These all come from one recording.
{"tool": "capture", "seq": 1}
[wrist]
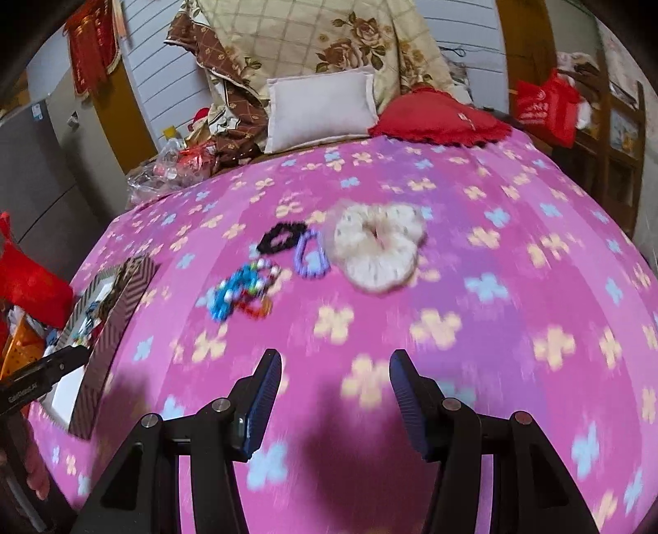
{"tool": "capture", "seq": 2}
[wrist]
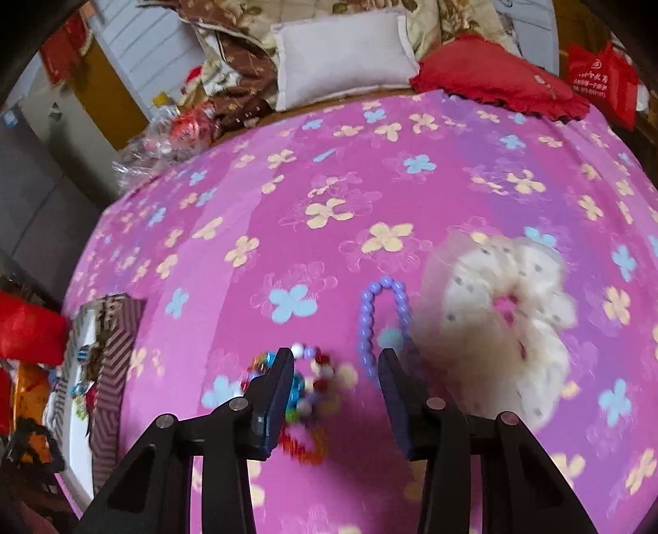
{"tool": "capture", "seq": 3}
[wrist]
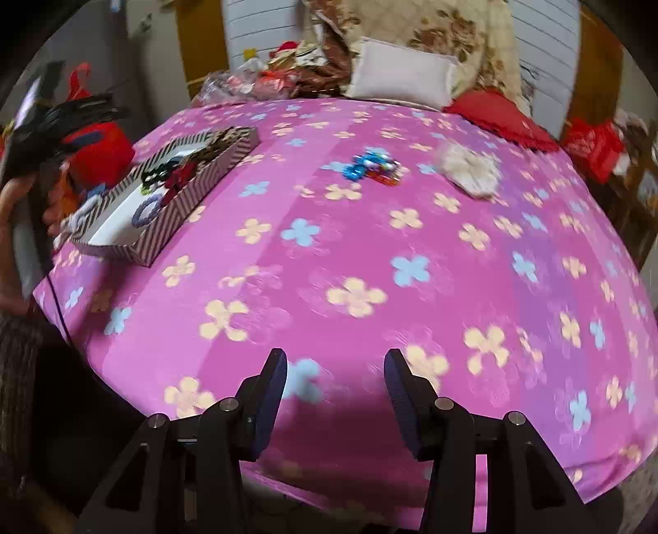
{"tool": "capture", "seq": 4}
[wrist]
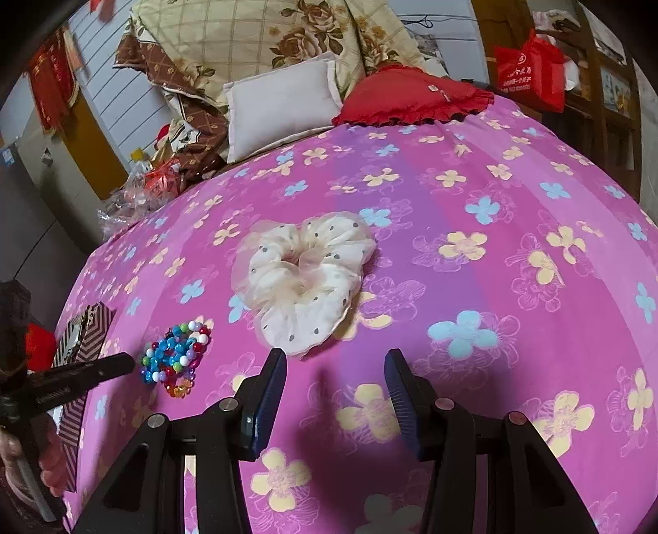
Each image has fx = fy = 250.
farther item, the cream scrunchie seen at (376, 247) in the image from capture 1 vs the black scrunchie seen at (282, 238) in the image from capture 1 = the black scrunchie
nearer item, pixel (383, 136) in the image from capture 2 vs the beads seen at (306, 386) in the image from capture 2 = the beads seen at (306, 386) in the image from capture 2
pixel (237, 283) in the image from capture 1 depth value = 26.7 cm
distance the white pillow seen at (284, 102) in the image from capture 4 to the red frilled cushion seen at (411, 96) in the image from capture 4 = 43.3 cm
